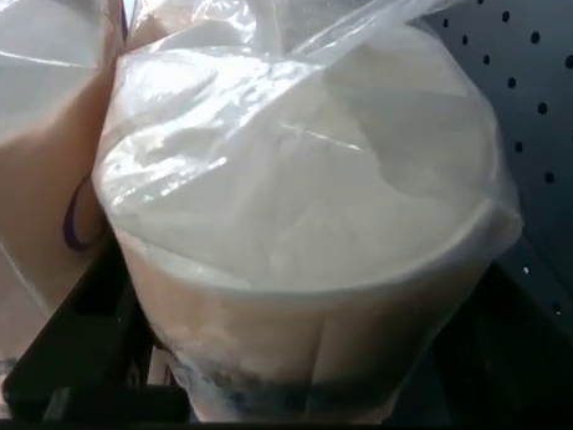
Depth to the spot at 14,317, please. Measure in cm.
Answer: 9.4 centimetres
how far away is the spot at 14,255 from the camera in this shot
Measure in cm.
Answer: 8.3 centimetres
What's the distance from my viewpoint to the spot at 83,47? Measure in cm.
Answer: 8.8 centimetres
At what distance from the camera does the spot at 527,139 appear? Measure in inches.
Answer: 9.8 inches
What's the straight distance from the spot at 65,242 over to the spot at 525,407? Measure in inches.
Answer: 3.8 inches
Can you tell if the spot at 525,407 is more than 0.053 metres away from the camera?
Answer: Yep
